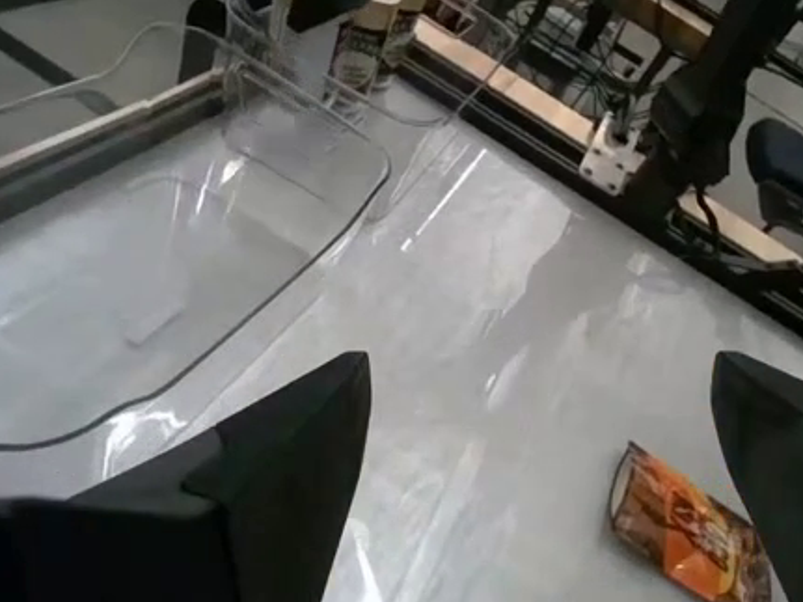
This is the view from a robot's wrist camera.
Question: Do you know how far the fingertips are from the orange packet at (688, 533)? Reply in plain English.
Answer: approx 0.342 m

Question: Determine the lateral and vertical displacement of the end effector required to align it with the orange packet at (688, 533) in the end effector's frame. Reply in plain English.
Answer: Go 0.118 m right and 0.237 m down.

